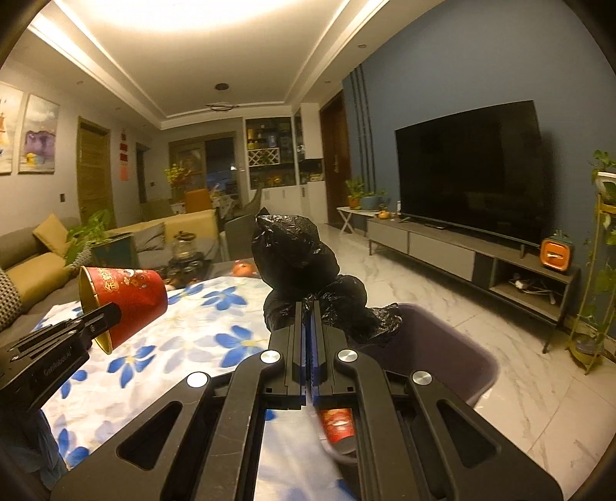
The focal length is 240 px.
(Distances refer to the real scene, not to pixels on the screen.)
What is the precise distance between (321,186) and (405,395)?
462.2 centimetres

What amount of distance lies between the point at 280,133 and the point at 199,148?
1800 mm

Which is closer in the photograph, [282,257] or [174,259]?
[282,257]

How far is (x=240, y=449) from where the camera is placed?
0.138 feet

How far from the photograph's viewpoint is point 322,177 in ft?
14.778

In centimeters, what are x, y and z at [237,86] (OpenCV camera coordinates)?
(-117.5, -279.4, 318.0)

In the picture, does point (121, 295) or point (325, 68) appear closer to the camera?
point (121, 295)

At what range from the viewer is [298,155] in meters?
4.735

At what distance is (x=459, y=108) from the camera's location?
1.282 m

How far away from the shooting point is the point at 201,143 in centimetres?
440.0

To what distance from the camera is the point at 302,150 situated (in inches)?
176.13

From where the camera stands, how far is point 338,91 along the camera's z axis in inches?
124.80

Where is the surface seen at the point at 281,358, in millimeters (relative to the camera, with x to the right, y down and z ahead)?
(-9, 37, 77)

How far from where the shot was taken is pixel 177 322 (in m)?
0.357

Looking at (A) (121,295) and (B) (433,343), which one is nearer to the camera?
(A) (121,295)

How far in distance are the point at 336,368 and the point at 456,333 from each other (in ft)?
0.965

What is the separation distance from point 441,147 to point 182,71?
329.1 centimetres

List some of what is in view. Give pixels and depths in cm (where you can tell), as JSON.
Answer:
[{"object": "TV stand", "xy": [474, 258], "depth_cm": 112.6}, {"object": "sofa", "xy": [34, 266]}, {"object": "crumpled black plastic bag", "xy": [300, 269], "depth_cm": 13.8}, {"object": "red can", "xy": [339, 424]}, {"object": "dark purple trash bin", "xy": [454, 358], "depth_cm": 27.4}]
